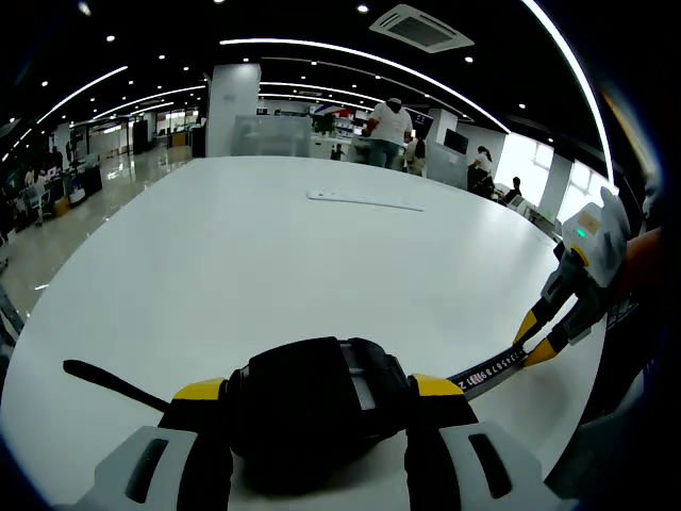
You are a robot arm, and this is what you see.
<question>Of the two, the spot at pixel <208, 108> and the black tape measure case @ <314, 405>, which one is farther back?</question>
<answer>spot at pixel <208, 108></answer>
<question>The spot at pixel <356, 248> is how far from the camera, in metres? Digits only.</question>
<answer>0.316</answer>
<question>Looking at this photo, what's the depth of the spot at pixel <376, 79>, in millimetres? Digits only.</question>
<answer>4330</answer>
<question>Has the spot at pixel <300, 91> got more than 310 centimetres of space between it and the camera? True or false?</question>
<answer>True</answer>
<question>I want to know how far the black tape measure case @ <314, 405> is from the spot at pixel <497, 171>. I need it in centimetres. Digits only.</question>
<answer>686.4</answer>
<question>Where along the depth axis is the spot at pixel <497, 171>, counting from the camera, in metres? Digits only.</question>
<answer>4.380</answer>
